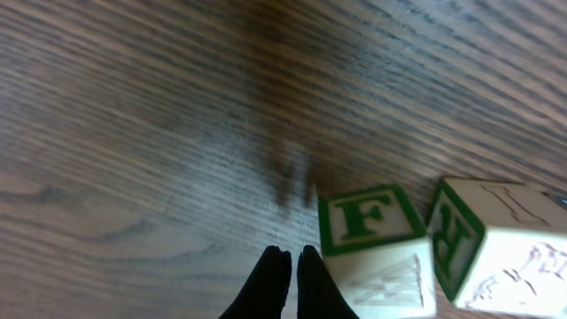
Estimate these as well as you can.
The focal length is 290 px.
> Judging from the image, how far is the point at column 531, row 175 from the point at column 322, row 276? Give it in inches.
3.2 in
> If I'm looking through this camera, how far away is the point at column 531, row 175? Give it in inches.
3.8 in
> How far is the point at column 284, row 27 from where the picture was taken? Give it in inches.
3.3 in
